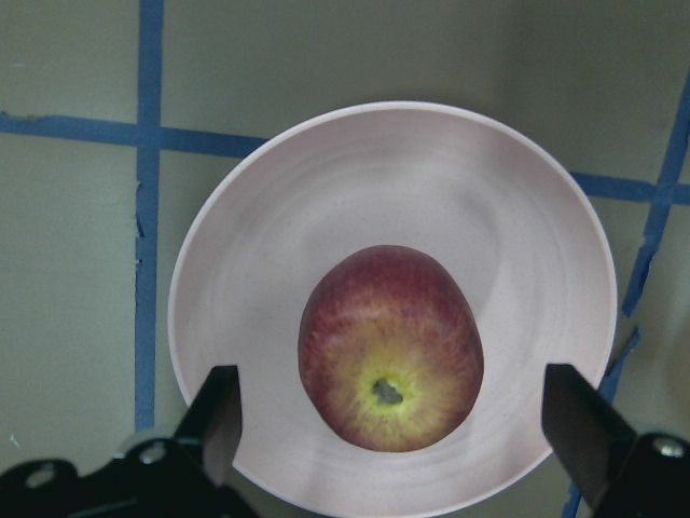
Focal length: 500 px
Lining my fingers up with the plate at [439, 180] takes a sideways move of 1.0 inches right.
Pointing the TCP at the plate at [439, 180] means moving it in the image up.
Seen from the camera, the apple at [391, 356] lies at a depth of 6.8 inches.
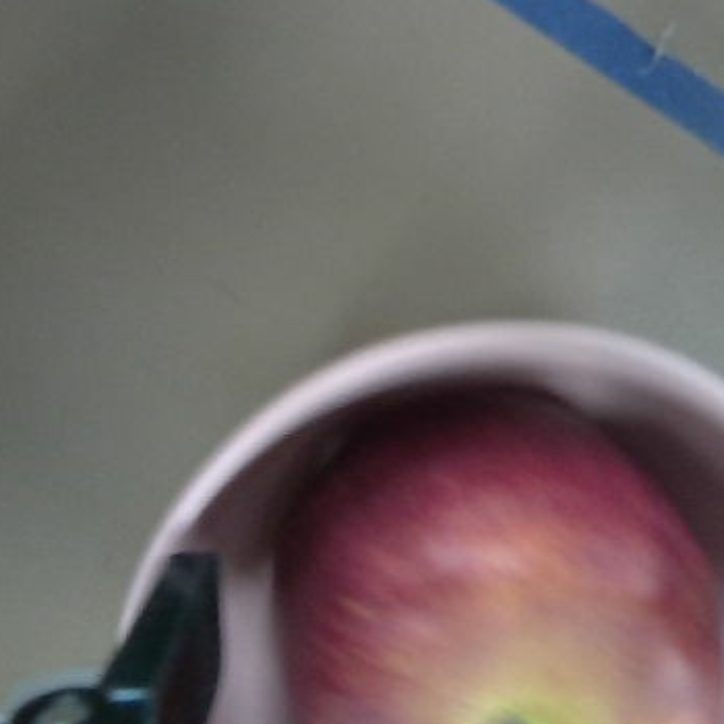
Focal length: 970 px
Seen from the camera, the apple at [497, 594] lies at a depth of 5.6 inches.
